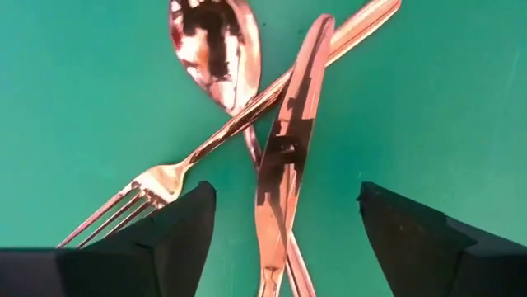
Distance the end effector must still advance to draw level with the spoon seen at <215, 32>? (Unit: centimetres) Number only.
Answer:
2.7
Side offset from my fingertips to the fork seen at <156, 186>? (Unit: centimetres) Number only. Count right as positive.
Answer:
-6.0
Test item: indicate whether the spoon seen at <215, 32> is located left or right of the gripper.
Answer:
left
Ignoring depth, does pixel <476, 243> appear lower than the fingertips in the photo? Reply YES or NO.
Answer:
YES
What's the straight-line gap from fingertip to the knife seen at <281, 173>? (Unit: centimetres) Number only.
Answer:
1.1
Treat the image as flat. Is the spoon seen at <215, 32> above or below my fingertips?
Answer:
above
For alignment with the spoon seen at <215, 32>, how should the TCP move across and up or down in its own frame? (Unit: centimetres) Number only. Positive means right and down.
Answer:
[-3.2, -6.4]
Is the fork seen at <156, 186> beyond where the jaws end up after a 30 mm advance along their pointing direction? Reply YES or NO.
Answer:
NO
